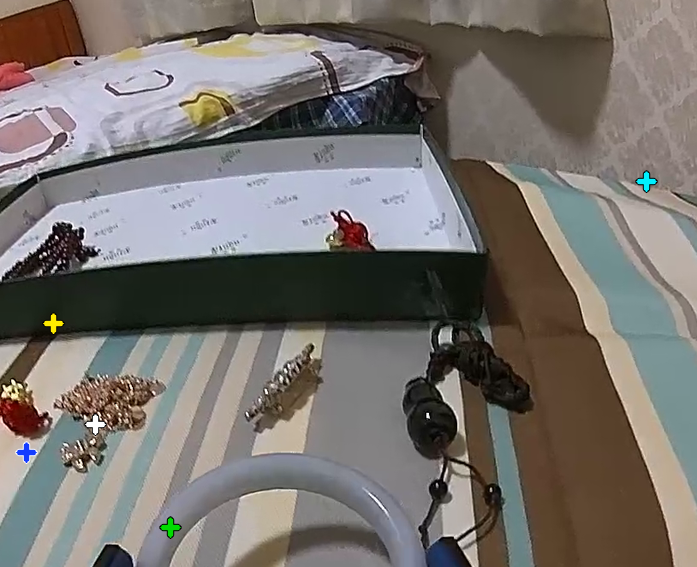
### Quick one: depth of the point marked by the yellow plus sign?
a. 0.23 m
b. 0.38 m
a.

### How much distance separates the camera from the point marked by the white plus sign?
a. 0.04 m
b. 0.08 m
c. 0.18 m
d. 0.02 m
c.

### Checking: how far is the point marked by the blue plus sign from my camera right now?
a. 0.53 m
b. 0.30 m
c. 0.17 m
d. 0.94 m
c.

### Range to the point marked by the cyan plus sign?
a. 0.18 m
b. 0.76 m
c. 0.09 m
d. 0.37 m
b.

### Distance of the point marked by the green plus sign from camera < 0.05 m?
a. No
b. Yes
a.

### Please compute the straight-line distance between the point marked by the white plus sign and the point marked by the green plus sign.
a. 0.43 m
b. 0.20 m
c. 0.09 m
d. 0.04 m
c.

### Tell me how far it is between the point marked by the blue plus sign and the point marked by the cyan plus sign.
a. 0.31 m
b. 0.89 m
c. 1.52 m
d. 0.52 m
b.

